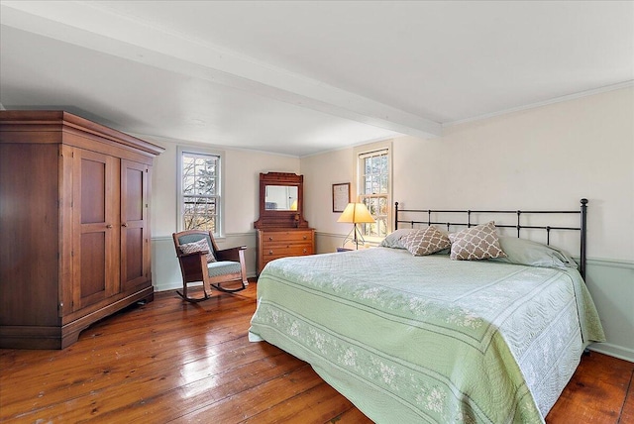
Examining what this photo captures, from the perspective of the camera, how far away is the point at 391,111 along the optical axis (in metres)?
3.12

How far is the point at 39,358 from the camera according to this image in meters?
2.47

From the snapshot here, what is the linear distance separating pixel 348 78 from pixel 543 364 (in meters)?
2.24

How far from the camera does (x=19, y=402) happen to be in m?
1.89

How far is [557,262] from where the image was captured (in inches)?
98.6

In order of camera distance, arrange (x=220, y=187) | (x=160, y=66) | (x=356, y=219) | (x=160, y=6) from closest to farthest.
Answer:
(x=160, y=6)
(x=160, y=66)
(x=356, y=219)
(x=220, y=187)

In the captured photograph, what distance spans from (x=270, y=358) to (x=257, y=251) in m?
3.04

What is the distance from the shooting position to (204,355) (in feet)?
8.24

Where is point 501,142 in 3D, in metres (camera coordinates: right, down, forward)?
(1.92, -0.73, 3.15)

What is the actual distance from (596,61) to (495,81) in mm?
606

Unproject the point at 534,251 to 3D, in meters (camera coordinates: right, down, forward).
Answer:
(1.86, 0.34, 2.60)

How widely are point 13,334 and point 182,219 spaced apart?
2317mm

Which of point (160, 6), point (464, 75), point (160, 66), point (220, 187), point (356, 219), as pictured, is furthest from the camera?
point (220, 187)

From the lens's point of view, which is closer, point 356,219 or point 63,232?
point 63,232

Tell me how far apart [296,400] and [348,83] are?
2.35 m

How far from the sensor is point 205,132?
4102 millimetres

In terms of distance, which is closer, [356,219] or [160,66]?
[160,66]

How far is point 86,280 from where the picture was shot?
292 cm

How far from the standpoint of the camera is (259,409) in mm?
1819

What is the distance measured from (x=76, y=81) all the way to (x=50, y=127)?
0.49 meters

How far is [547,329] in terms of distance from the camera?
1728 millimetres

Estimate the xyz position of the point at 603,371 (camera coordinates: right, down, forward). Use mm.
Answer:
(2151, 1192, 2277)

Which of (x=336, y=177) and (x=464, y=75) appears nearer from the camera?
(x=464, y=75)
